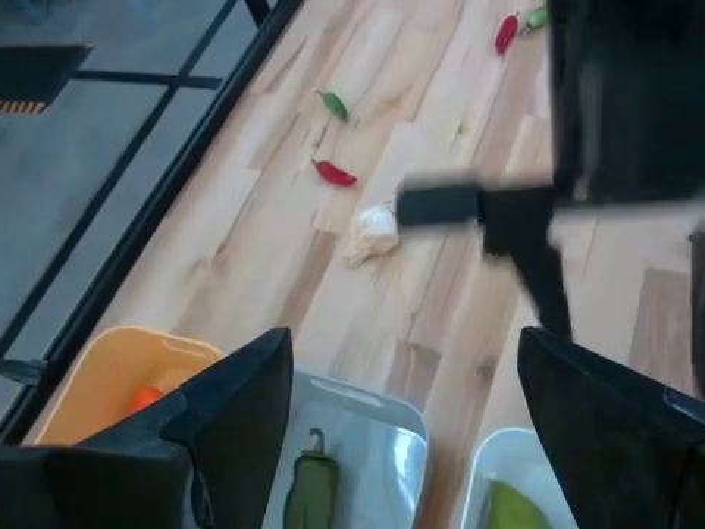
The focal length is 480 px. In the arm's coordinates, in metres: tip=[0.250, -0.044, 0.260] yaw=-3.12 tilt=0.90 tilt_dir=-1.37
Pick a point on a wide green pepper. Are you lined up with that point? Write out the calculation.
Wide green pepper: pixel (309, 501)
Going straight down, the gripper lands at: (464, 483)
Error right in the image: about -0.109 m
Error up in the image: about -0.012 m
Image right, in the arm's axes = (cos(yaw), sin(yaw)) = (cos(-3.12), sin(-3.12)) = (-1.000, -0.022)
Image up, in the arm's axes = (-sin(yaw), cos(yaw)) = (0.022, -1.000)
Move = error right * image right + error up * image up = -0.109 * (-1.000, -0.022) + (-0.012) * (0.022, -1.000) = (0.109, 0.014) m
New position = tip + move = (0.250, -0.044) + (0.109, 0.014) = (0.359, -0.030) m
Distance to move = sqrt(0.109^2 + 0.014^2) = 0.110 m
Lined up (within 0.02 m)? 0.110 >= 0.02, so no
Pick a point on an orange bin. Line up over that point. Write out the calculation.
Orange bin: pixel (132, 359)
Going straight down, the gripper lands at: (464, 483)
Error right in the image: about -0.269 m
Error up in the image: about 0.101 m
Image right, in the arm's axes = (cos(yaw), sin(yaw)) = (cos(-3.12), sin(-3.12)) = (-1.000, -0.022)
Image up, in the arm's axes = (-sin(yaw), cos(yaw)) = (0.022, -1.000)
Move = error right * image right + error up * image up = -0.269 * (-1.000, -0.022) + 0.101 * (0.022, -1.000) = (0.271, -0.095) m
New position = tip + move = (0.250, -0.044) + (0.271, -0.095) = (0.521, -0.139) m
Distance to move = sqrt(0.271^2 + (-0.095)^2) = 0.287 m
Already lined up (within 0.02 m)? 0.287 >= 0.02, so no
